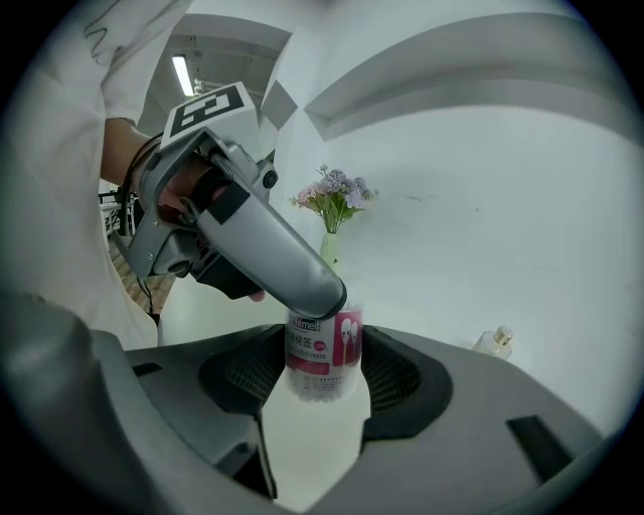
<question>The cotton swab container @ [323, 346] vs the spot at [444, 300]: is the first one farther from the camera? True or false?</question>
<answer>False</answer>
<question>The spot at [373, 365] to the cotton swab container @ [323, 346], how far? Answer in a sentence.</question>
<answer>They're about 0.032 meters apart.</answer>
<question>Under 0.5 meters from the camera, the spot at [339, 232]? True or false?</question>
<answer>False</answer>
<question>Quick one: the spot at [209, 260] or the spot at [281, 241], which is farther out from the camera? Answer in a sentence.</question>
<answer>The spot at [209, 260] sits farther back.</answer>
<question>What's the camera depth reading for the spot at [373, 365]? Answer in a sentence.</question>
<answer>I'd say 0.074 meters.</answer>
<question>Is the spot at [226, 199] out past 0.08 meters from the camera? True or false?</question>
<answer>False</answer>
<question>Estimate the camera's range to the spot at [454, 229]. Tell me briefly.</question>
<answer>Roughly 0.306 meters from the viewpoint.</answer>
